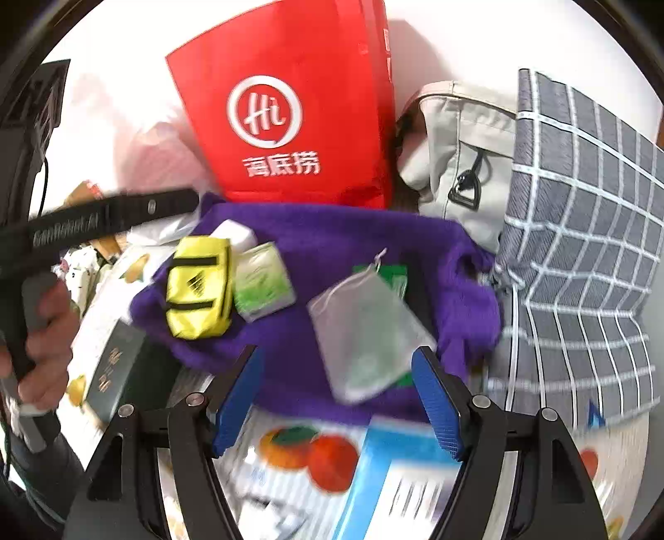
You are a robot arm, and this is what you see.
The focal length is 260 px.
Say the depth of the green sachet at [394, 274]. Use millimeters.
Approximately 250 millimeters
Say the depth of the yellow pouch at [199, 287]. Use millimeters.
Approximately 241 millimeters
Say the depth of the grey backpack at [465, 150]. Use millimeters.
Approximately 201 millimeters
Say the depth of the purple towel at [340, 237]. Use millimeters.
Approximately 291 millimeters
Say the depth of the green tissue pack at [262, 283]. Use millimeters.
Approximately 245 millimeters
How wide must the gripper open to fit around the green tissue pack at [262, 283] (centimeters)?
Approximately 5.9 centimeters
